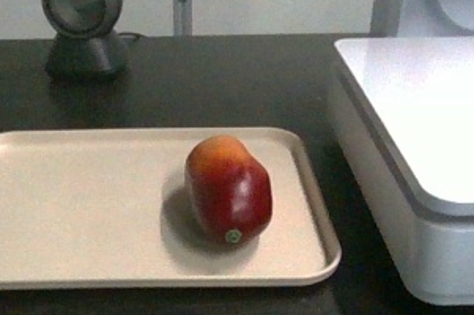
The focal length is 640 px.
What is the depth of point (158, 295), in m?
0.421
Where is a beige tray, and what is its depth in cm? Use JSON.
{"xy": [63, 214], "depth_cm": 50.2}
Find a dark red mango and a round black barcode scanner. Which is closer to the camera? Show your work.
Dark red mango: at (227, 191), depth ≈ 43.6 cm
Round black barcode scanner: at (84, 18), depth ≈ 72.7 cm
Comparison: 43.6 < 72.7
Closer: dark red mango
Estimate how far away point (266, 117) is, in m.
0.649
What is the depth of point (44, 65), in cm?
78.8
